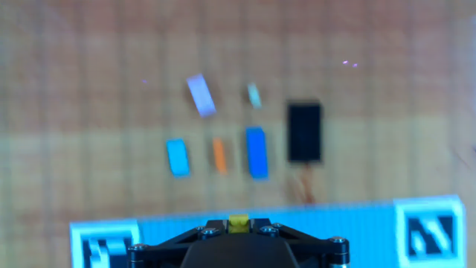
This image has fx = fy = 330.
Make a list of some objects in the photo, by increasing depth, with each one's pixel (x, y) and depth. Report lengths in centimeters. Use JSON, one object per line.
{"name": "light blue block", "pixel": [254, 97], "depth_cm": 32.2}
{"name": "purple block", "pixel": [199, 91], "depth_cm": 32.3}
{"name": "blue block", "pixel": [257, 159], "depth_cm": 32.3}
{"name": "orange block", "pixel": [220, 161], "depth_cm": 32.6}
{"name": "black rectangular object", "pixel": [304, 119], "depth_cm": 32.7}
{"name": "blue block", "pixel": [176, 149], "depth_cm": 32.8}
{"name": "blue board", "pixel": [375, 232], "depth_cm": 33.0}

